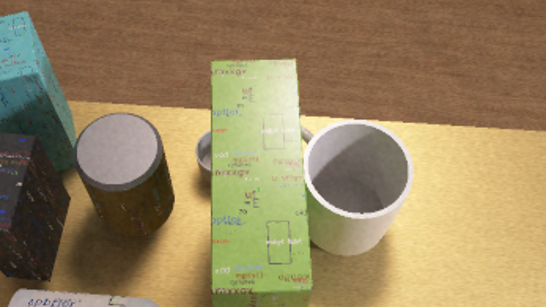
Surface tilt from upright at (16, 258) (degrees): 0 deg
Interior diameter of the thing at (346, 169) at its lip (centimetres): 8.3cm
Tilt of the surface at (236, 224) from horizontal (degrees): 0 deg
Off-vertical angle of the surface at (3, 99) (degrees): 0 deg
